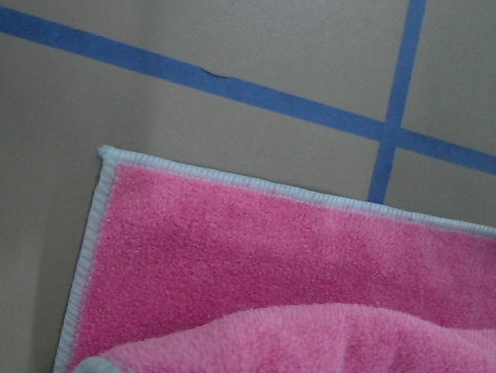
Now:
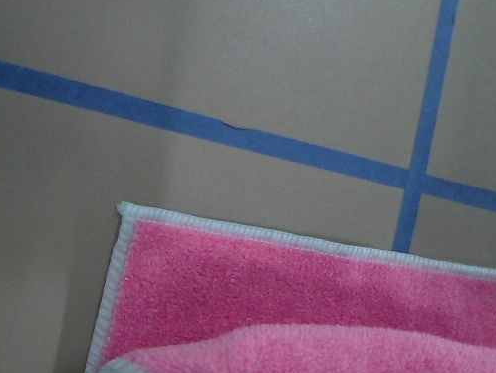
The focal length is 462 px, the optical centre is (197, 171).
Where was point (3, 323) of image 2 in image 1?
out of view
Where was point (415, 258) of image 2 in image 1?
[389, 209]
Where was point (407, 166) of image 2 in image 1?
[383, 119]
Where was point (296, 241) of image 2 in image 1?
[273, 188]
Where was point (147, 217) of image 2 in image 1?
[128, 161]
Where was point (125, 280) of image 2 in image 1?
[107, 221]
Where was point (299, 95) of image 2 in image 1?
[278, 45]
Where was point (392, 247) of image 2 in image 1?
[367, 197]
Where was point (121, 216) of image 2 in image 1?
[102, 159]
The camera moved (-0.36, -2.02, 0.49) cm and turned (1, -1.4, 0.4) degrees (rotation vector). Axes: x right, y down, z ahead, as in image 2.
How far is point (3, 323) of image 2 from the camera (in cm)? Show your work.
Match in image 1: out of view, so can't triangulate
Depth by eye ~ 18.4 cm
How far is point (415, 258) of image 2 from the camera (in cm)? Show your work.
Match in image 1: (389, 209)
Lens distortion: small
Corrected for the turn = (389, 209) rotated by (-1, 1.4, -0.4) degrees = (403, 216)
Parallax in y = 216 - 258 = -42 px
Pixels from centre = 216 - 171 = 45 px
Depth = (focal length * move down - pixels from centre * move ahead) / parallax = (462 * (-2.02) - 45 * 0.49) / (-42) = (-933.24 - 22.05) / (-42) = -955.29 / (-42) = 22.7 cm
